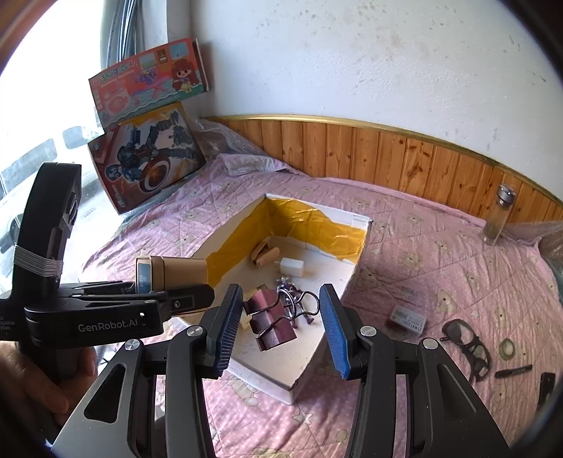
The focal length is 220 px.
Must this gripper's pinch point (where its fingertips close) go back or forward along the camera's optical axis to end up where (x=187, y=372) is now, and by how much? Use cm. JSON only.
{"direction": "back", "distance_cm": 7.4}

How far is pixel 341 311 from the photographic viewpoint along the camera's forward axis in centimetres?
9.3

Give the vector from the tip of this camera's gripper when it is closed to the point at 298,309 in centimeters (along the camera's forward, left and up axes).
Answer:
(23.1, -3.4, -9.5)

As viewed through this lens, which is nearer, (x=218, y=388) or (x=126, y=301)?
(x=126, y=301)

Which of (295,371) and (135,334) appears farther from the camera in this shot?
(295,371)

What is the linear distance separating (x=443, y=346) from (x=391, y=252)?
0.252 m

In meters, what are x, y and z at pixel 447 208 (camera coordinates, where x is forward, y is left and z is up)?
(0.557, -0.560, 0.082)

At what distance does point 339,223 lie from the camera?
40.0 cm

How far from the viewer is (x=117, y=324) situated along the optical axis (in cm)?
7.7

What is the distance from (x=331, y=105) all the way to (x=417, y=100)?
289 millimetres

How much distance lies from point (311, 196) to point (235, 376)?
55.6 cm

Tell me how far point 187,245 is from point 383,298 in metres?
0.467

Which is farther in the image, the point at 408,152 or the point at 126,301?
the point at 408,152

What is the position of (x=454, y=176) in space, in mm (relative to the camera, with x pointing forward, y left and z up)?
(507, -559, 181)

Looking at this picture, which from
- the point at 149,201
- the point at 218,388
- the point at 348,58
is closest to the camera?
the point at 218,388

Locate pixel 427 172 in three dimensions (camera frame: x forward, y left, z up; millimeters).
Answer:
(559, -478, 198)

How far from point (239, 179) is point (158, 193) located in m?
0.329

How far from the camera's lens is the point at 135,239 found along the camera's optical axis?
553 millimetres

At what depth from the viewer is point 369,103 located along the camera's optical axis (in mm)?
550

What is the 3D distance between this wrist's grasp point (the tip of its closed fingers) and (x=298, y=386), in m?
0.135

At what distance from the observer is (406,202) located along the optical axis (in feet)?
2.053

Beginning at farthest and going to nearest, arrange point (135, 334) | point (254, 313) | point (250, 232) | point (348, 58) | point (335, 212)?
point (348, 58) → point (250, 232) → point (335, 212) → point (254, 313) → point (135, 334)

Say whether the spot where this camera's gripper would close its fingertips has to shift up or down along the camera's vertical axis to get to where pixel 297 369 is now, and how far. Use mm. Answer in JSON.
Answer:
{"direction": "down", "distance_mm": 163}

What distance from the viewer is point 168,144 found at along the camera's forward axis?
759mm

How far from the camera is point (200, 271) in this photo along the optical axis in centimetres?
16.4

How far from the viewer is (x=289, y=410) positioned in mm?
222

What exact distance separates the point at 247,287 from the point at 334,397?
255mm
